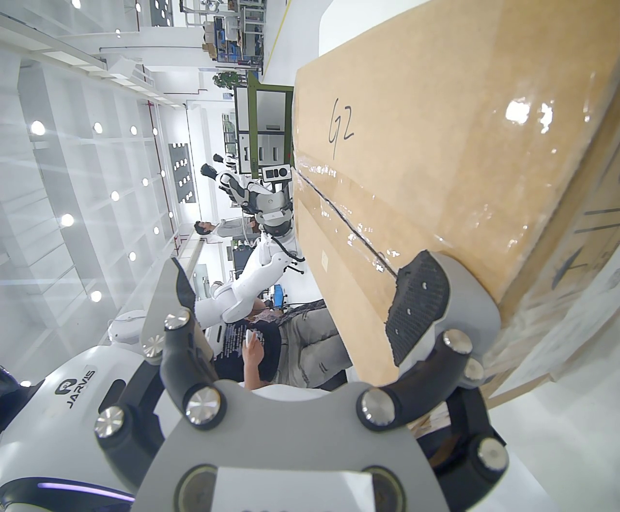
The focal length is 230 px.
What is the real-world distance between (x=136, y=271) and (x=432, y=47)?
6.642 metres

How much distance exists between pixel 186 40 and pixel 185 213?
4162 mm

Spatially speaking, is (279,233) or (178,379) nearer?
(178,379)

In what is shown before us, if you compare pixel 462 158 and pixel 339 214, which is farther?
pixel 339 214

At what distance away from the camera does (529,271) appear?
2.45 inches

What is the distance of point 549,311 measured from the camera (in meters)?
0.072

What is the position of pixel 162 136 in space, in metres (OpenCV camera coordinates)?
(-3.903, -3.135, 6.425)

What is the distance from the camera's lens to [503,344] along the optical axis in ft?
0.262

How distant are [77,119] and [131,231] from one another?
2477 mm

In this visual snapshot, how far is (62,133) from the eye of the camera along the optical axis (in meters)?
3.933

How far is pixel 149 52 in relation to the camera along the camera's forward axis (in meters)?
4.727

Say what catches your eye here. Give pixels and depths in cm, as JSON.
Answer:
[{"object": "box", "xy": [436, 146], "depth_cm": 8.7}]

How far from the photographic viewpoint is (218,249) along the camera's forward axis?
21.209 ft

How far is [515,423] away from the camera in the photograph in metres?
0.214

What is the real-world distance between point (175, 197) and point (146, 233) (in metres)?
1.411

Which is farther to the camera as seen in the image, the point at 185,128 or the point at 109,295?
the point at 185,128

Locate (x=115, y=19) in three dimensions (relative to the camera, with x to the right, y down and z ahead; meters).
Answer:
(-4.064, -4.993, 4.532)

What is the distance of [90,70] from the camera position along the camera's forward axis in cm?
423.9
